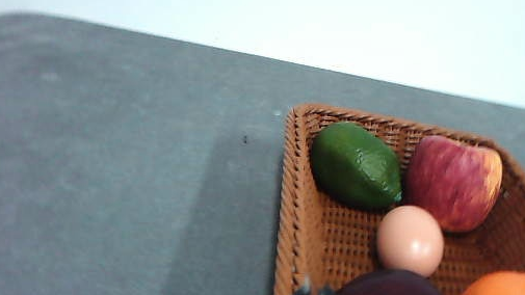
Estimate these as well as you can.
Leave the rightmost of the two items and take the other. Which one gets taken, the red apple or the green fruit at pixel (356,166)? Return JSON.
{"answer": "the green fruit"}
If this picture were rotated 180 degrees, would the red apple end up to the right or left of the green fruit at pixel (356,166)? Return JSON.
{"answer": "left"}
